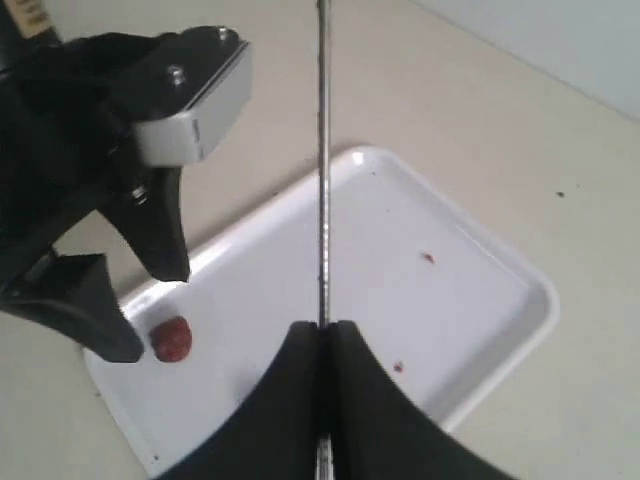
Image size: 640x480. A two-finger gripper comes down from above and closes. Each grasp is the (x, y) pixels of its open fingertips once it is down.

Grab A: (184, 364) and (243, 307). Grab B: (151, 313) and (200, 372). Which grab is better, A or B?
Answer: B

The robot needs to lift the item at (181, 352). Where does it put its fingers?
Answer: [[142, 371], [206, 315]]

